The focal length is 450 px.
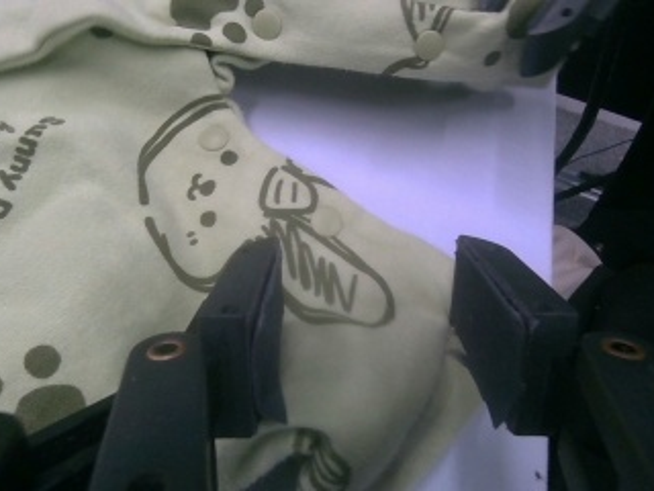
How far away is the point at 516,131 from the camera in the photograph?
0.172 meters

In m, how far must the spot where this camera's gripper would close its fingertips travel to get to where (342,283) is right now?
0.006

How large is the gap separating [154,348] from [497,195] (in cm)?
13.1

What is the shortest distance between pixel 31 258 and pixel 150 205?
3.1 centimetres

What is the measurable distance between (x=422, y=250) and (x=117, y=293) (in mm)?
76

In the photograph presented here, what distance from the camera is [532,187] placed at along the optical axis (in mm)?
162

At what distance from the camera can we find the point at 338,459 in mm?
83

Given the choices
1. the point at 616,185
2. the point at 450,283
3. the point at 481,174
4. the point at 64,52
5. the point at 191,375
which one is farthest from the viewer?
the point at 616,185

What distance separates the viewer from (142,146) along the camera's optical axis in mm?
131

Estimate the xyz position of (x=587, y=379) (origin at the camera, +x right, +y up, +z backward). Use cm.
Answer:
(3.7, -1.9, -6.2)

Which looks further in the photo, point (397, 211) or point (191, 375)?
point (397, 211)

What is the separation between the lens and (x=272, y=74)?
16.7 cm

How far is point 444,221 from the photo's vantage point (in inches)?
5.94

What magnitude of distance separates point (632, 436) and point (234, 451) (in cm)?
6.4

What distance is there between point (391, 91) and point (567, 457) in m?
0.139

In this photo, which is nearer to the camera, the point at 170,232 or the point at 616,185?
the point at 170,232

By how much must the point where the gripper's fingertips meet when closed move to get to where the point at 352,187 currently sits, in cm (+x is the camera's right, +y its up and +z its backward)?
(-0.1, 2.7, -3.8)

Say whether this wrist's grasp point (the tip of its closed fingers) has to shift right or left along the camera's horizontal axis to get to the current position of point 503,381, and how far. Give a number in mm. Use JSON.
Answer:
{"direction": "right", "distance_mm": 21}

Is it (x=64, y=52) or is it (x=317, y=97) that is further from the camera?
(x=317, y=97)

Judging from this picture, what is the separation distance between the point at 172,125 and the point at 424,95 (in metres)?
0.096

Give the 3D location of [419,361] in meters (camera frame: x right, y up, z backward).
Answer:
(0.021, -0.026, -0.100)

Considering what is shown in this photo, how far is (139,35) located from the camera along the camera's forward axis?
0.449 feet

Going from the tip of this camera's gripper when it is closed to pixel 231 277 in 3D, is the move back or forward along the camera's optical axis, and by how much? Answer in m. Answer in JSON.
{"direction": "back", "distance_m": 0.032}

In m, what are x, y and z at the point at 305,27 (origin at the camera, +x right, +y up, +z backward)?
(-0.007, 0.072, -0.145)

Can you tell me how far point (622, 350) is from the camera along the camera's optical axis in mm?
65

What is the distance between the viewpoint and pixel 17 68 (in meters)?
0.134

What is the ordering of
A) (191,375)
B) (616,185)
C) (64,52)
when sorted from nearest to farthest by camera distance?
(191,375) < (64,52) < (616,185)
